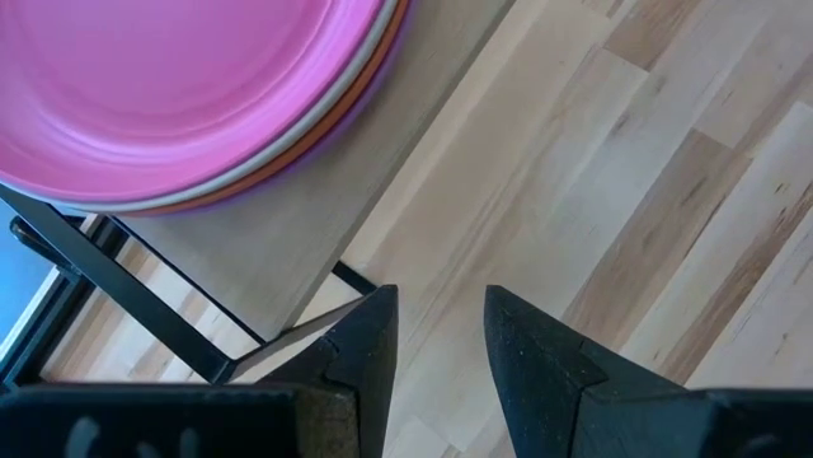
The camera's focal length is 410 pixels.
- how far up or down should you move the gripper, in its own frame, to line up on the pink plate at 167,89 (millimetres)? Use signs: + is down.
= -54
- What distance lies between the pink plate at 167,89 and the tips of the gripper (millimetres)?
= 124
